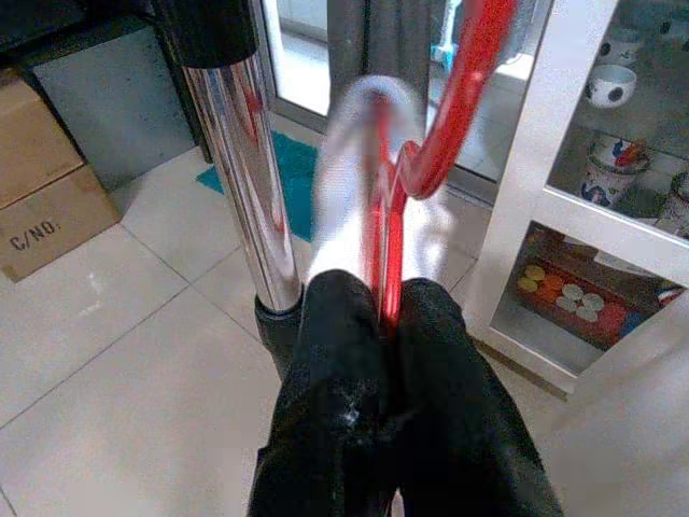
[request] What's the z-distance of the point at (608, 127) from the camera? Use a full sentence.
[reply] The camera is separated from the point at (608, 127) by 0.586 m.
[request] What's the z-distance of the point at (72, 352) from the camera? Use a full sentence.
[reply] The camera is separated from the point at (72, 352) by 1.042 m.
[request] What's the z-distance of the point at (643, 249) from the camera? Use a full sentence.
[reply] The camera is separated from the point at (643, 249) by 0.611 m.
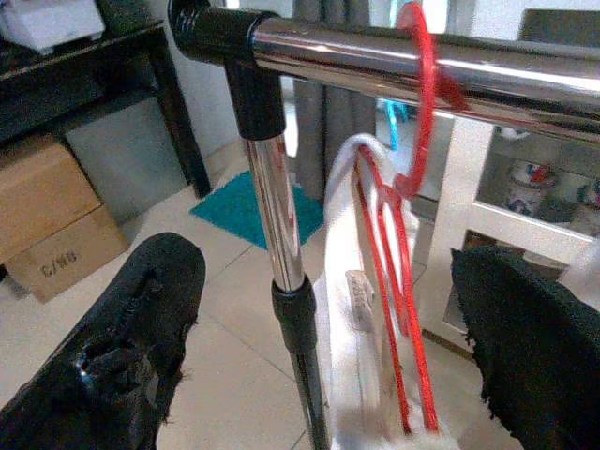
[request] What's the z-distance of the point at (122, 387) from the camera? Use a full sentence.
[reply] The camera is separated from the point at (122, 387) by 0.062 m.
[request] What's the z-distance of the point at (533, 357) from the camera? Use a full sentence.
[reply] The camera is separated from the point at (533, 357) by 0.073 m.
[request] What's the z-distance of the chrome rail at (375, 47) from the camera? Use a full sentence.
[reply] The camera is separated from the chrome rail at (375, 47) by 0.127 m.
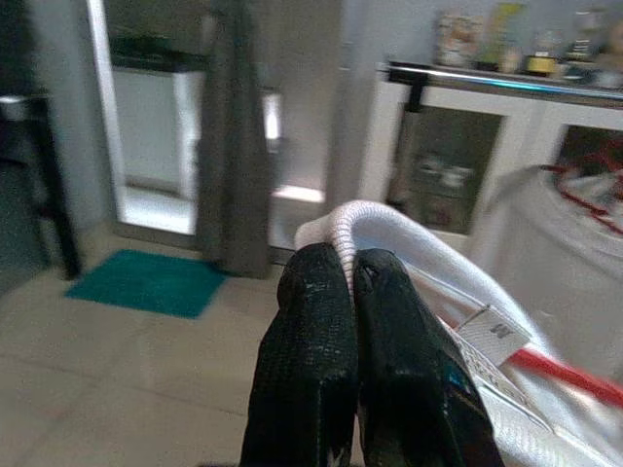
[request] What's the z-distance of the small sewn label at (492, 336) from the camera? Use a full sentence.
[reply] The camera is separated from the small sewn label at (492, 336) by 0.132 m.
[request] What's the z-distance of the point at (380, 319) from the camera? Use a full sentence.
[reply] The camera is separated from the point at (380, 319) by 0.067 m.
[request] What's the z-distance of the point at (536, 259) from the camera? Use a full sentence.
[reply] The camera is separated from the point at (536, 259) by 0.568 m.
